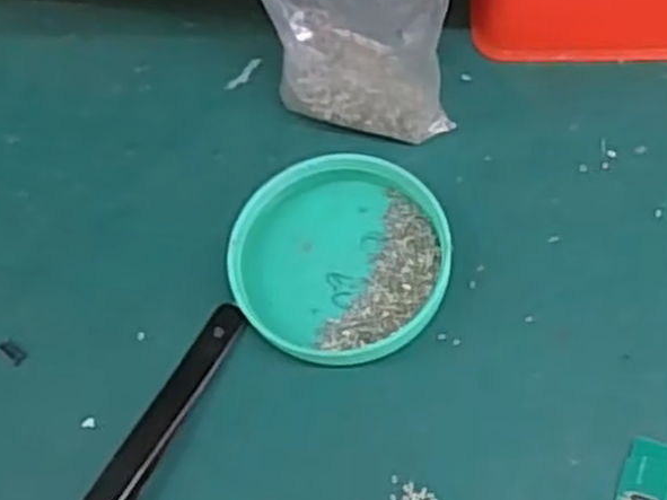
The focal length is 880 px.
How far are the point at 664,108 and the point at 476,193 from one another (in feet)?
0.243

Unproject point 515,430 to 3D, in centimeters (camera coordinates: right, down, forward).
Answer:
(5.5, 5.4, 25.7)

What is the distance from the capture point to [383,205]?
29.1 cm

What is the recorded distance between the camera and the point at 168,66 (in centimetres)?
32.9

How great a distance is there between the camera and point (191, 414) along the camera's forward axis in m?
0.271

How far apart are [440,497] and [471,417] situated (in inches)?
1.00

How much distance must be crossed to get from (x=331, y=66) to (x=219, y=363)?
103 millimetres

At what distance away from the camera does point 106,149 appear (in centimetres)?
31.8

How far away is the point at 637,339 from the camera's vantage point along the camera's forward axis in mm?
262

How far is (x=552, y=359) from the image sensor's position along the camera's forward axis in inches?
10.39

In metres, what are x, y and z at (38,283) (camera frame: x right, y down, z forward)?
(-0.089, 0.011, 0.298)

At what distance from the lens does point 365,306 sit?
0.275m

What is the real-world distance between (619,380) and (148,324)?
14.7 cm

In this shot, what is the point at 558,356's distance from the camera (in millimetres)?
264

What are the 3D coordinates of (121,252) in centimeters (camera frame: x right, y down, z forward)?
(-6.5, 0.1, 30.0)

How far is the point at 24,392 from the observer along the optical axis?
28.3 cm

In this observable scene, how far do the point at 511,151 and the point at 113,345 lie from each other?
142 mm

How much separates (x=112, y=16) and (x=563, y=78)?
165 mm
